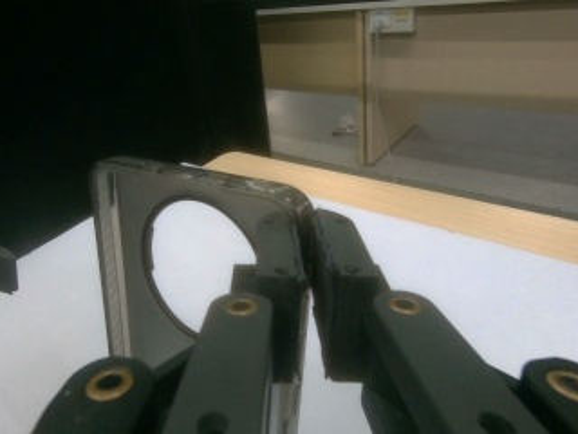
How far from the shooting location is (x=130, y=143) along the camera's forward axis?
1.32 m

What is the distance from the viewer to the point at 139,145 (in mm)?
1357

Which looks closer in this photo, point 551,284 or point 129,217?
point 129,217

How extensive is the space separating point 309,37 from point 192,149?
2.271ft

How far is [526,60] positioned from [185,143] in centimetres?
122.5

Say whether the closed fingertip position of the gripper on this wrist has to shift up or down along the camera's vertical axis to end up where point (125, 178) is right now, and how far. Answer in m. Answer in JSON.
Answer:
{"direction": "up", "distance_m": 0.023}

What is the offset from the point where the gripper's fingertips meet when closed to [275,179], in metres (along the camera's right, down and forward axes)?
(-0.022, -0.059, 0.444)

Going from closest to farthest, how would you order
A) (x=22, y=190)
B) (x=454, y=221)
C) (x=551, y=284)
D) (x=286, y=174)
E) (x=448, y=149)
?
(x=551, y=284) < (x=454, y=221) < (x=286, y=174) < (x=22, y=190) < (x=448, y=149)

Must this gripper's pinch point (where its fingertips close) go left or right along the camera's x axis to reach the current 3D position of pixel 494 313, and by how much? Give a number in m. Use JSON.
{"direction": "right", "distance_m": 0.148}

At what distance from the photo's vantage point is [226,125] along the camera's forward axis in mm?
1525

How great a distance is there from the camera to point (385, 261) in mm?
362

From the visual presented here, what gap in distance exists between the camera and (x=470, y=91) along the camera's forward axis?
4.817ft

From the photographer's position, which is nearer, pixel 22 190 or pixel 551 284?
pixel 551 284

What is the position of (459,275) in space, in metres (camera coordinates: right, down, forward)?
(0.141, 0.049, 0.334)

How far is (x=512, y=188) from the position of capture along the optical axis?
5.266 feet

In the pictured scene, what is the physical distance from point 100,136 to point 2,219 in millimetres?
375

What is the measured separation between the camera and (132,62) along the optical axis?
49.65 inches

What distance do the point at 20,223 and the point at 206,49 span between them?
0.83 metres

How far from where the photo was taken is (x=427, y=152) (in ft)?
6.32

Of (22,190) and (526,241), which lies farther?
(22,190)

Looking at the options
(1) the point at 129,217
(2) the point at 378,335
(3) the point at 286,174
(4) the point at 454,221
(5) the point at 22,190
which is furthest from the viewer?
(5) the point at 22,190

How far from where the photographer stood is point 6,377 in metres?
0.30

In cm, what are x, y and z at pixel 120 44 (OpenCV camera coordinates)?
(-53.6, -54.7, 121.2)

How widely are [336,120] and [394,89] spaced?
0.77 meters

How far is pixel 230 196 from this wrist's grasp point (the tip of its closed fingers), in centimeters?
3.0

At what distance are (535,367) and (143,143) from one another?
144.7 centimetres

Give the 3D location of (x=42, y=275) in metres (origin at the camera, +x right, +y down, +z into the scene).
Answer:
(-0.263, 0.063, 0.402)
